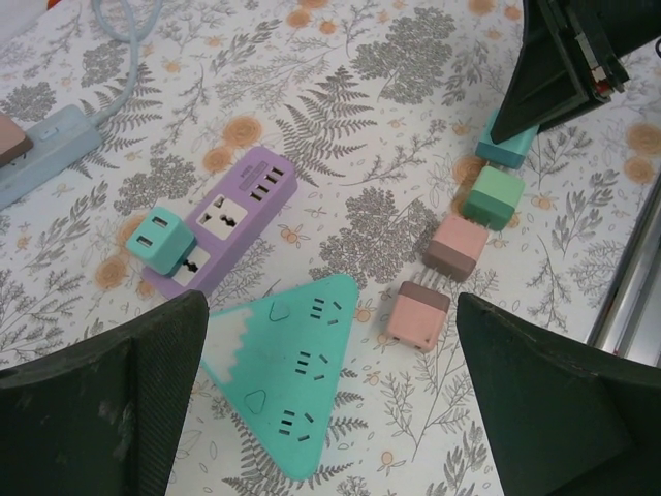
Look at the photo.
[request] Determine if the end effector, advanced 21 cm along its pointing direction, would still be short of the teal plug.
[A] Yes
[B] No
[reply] [B] No
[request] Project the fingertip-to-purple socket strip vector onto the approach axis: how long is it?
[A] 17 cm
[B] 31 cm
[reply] [A] 17 cm
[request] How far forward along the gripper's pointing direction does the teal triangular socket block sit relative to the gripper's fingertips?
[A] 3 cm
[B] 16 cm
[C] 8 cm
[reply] [A] 3 cm
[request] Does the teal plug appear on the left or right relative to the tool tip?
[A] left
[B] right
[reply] [A] left
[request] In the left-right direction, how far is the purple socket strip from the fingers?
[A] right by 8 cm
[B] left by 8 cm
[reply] [B] left by 8 cm
